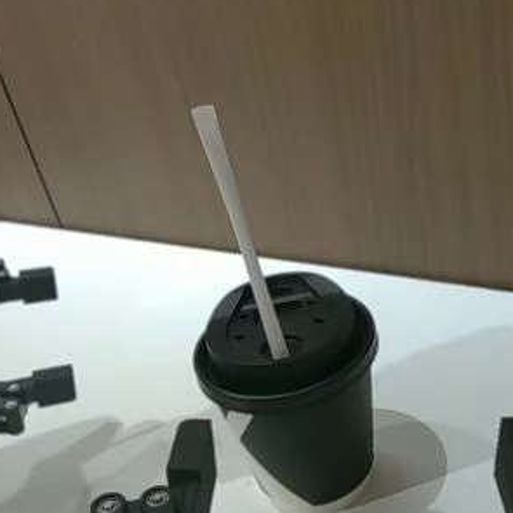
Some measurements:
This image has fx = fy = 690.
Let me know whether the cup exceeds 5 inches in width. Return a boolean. false
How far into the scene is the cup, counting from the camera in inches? 12.0
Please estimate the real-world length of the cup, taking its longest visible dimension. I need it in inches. 5.0
